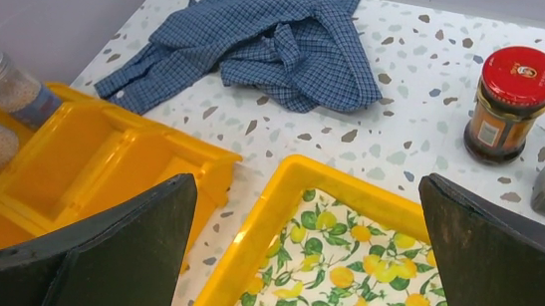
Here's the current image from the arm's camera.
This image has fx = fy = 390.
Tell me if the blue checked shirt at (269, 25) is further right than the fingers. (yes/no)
no
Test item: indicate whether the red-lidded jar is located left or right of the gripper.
right
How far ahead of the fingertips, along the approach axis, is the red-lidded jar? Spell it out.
seven inches
